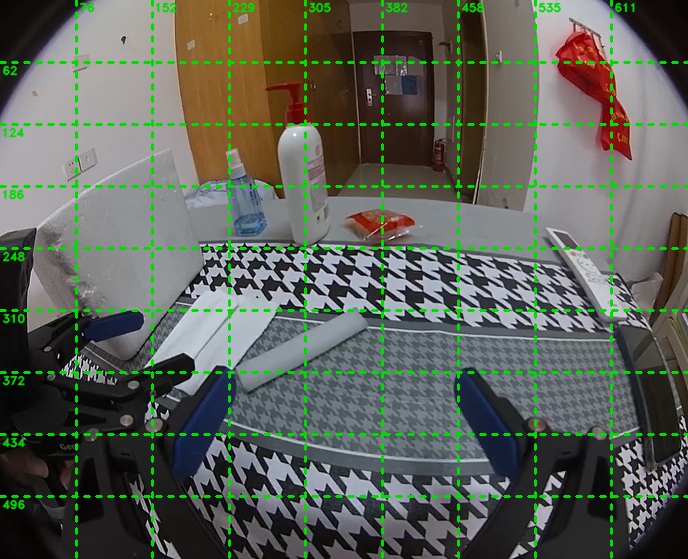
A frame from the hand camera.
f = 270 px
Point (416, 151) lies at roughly 318.1 cm from the camera.
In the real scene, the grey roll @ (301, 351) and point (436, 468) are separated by 12.4 cm, point to point.
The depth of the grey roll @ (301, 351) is 18.9 cm.
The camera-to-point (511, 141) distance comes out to 103.1 cm.
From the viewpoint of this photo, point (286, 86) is 21.3 cm away.
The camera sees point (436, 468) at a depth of 12.4 cm.
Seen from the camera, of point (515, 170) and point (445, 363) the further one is point (515, 170).
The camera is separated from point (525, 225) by 34.1 cm.
